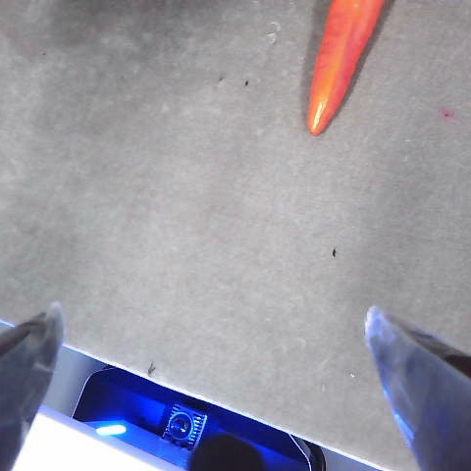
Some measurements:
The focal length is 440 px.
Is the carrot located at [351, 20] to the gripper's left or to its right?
right
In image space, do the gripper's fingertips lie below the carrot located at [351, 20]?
yes
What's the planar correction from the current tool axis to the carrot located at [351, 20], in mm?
101 millimeters to the right, then 102 millimeters up
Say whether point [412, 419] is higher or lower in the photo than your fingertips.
lower
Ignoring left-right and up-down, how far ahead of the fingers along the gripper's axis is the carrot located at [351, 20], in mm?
approximately 257 millimeters
